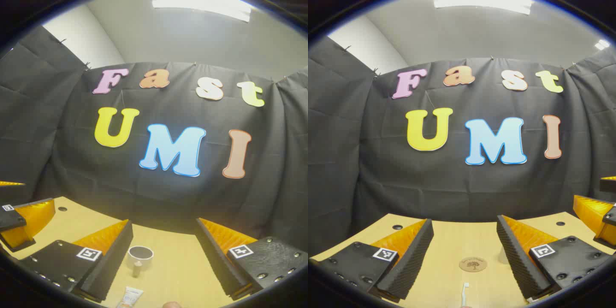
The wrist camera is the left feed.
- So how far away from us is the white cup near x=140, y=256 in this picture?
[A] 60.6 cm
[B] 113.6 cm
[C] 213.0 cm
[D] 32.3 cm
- [D] 32.3 cm
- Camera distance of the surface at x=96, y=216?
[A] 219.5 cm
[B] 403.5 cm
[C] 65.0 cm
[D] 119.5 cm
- [C] 65.0 cm
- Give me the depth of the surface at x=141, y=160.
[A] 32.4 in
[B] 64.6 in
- [A] 32.4 in
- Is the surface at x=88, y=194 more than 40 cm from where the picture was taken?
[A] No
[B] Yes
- [B] Yes
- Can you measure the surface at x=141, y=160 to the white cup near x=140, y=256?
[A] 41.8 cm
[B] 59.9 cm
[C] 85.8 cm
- [B] 59.9 cm
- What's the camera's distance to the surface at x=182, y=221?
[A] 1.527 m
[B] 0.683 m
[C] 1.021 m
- [B] 0.683 m
